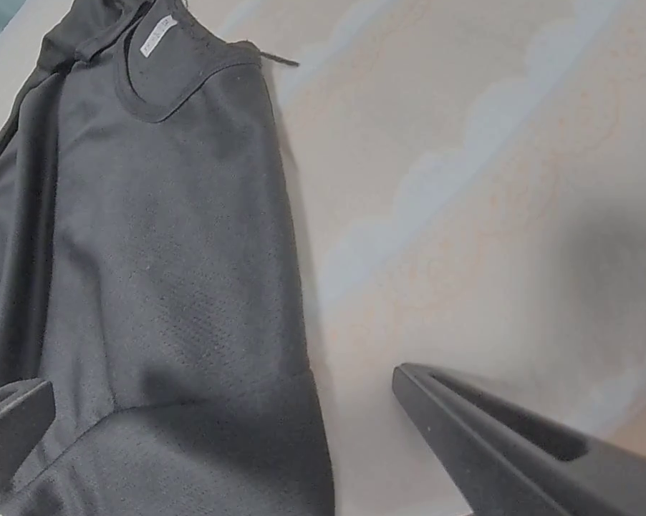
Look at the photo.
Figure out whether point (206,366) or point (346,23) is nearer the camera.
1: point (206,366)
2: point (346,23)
1: point (206,366)
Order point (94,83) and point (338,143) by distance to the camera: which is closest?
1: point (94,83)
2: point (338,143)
2: point (338,143)
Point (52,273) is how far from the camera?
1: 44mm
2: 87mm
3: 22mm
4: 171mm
4: 171mm
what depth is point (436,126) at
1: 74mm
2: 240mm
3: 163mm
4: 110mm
4: 110mm
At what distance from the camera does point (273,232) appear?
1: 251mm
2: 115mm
2: 115mm
